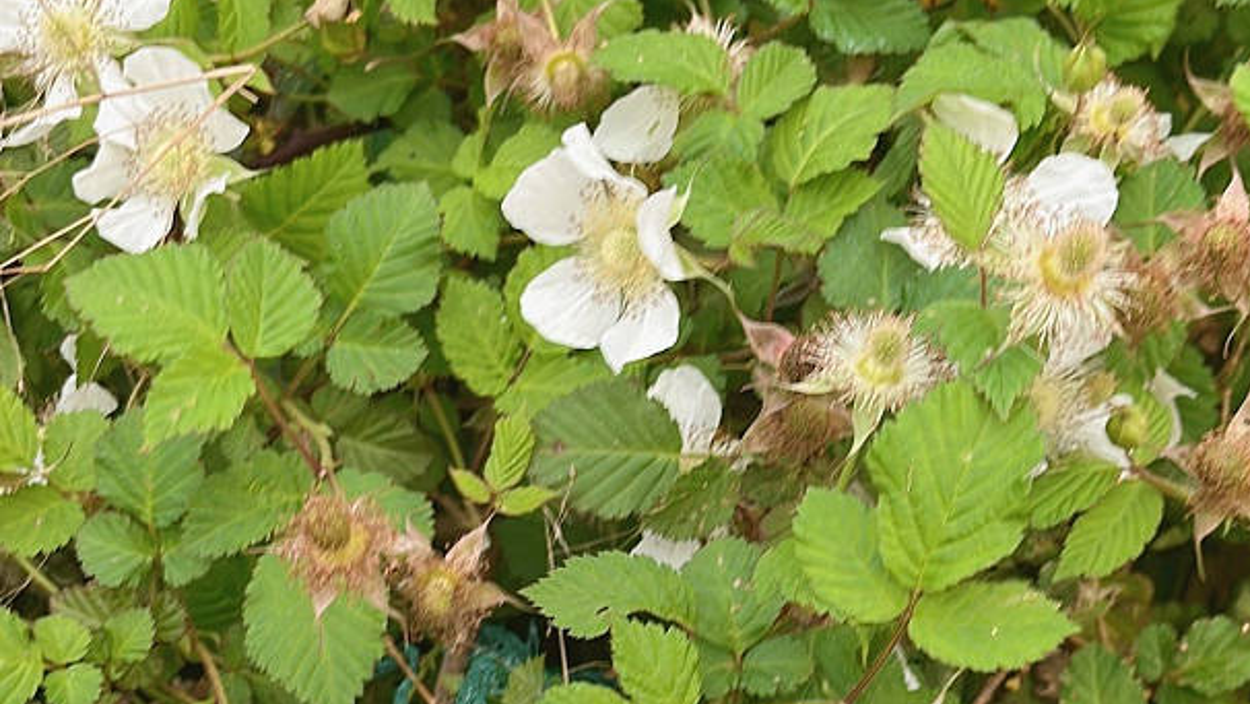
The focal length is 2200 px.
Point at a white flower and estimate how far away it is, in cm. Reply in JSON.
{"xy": [607, 234], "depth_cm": 35.8}
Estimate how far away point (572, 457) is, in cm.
35.5
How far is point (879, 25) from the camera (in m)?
0.367
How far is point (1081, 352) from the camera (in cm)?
33.8
